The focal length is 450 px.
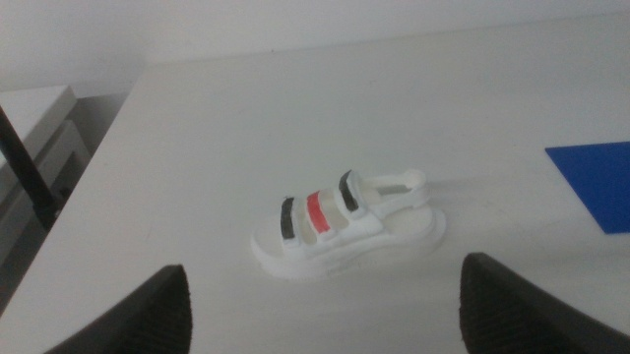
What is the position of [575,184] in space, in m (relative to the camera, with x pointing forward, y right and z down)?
(0.348, 0.203, 0.006)

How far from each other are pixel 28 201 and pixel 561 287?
1.640ft

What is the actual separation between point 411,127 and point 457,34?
25.6cm

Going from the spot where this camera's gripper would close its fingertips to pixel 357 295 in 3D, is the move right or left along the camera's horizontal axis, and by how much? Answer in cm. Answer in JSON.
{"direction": "right", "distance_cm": 2.4}

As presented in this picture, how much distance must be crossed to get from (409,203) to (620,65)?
36.2 centimetres

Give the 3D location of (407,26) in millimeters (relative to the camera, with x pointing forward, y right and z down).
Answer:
(616, 127, -208)

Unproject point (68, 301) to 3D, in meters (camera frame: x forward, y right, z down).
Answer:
(0.307, -0.168, 0.085)

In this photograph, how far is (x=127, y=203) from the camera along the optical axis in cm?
39.0

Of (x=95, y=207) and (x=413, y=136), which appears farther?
(x=413, y=136)

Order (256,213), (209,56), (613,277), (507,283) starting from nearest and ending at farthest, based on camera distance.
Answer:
(507,283), (613,277), (256,213), (209,56)

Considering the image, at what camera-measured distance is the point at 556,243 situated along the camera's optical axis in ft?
0.996

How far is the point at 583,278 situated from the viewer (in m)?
0.278

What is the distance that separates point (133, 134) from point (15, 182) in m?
0.124

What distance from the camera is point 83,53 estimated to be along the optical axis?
0.618 meters

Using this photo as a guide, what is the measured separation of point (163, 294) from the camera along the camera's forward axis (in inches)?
3.93

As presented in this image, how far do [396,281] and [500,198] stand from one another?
0.385 feet

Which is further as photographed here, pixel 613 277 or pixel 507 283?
pixel 613 277

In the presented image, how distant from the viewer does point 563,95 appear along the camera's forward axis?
18.10 inches

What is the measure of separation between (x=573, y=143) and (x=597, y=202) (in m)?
0.081

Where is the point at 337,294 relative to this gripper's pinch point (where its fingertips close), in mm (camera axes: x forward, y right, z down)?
(168, 11, 45)

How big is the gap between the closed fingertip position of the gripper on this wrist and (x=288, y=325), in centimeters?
16.6

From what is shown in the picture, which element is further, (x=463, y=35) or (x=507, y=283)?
(x=463, y=35)

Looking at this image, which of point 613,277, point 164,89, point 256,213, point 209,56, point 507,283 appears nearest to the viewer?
point 507,283

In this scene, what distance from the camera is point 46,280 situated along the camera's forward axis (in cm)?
32.4

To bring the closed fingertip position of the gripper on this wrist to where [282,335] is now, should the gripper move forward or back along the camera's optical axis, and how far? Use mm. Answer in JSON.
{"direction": "forward", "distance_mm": 148}

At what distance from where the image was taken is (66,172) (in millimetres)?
585

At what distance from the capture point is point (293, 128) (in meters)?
0.463
